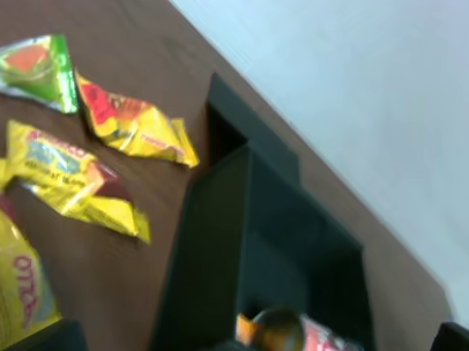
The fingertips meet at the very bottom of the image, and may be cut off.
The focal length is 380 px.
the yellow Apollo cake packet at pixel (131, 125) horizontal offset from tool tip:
left: 4.0 in
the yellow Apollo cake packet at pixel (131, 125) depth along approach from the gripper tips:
9.2 in
